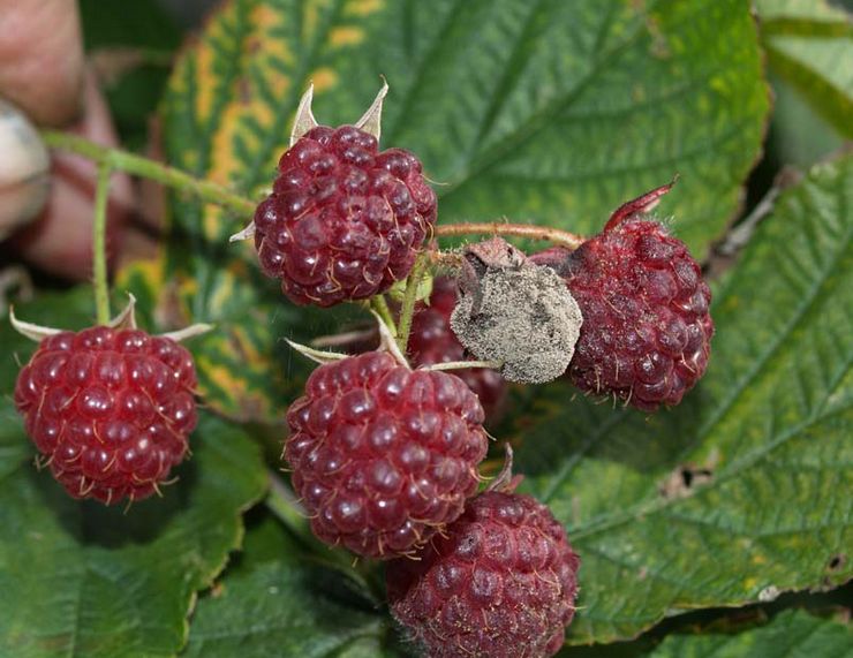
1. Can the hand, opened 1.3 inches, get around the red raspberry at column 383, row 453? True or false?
true
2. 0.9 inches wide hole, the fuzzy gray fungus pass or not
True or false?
true
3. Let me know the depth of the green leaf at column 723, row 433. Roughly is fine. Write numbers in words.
seven inches
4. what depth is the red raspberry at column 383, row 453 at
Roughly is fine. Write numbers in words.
five inches
